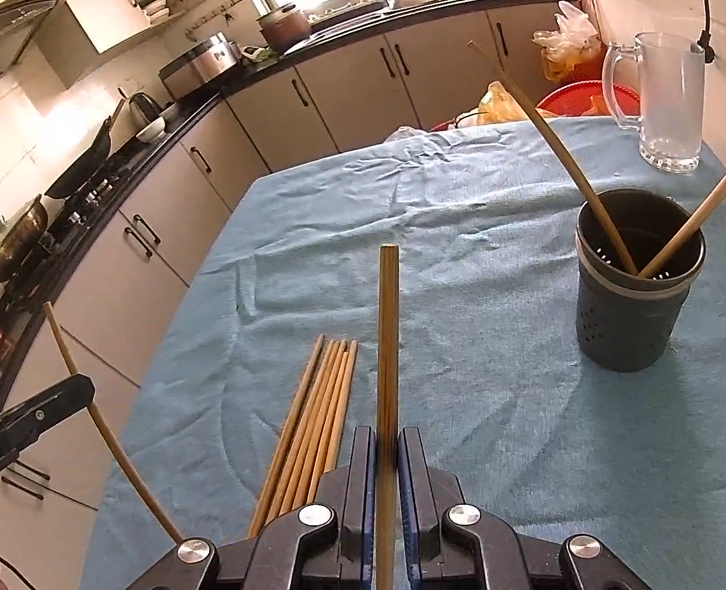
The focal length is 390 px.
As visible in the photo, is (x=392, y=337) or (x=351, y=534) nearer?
(x=351, y=534)

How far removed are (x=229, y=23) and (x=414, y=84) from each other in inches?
45.14

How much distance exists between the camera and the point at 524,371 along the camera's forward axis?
258mm

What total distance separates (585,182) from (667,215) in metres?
0.060

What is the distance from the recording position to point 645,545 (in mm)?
147

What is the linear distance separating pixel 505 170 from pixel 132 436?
0.522m

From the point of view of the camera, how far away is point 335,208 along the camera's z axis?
0.487 m

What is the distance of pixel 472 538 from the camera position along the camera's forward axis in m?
0.066

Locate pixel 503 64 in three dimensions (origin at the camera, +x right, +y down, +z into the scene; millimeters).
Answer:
(484, -838, 1155)

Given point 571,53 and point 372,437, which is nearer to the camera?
point 372,437

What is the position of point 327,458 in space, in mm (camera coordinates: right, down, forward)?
(-27, 117, 265)

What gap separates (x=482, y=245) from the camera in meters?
0.351

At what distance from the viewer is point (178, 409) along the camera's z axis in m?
0.362

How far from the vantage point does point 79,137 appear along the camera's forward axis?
1.297 metres

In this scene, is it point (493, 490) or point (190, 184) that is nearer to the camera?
point (493, 490)

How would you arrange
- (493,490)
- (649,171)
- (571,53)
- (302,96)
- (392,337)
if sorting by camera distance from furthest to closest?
(302,96)
(571,53)
(649,171)
(493,490)
(392,337)

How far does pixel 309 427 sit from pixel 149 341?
98.3 cm

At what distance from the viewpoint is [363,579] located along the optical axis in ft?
0.197

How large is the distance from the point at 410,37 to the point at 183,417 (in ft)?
4.452

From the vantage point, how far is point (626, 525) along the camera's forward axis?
161 mm

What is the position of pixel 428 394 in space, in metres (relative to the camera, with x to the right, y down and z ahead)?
(0.048, 0.072, 0.275)

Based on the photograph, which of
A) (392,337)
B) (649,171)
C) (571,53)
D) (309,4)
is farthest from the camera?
(309,4)

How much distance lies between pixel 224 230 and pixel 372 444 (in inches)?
21.04
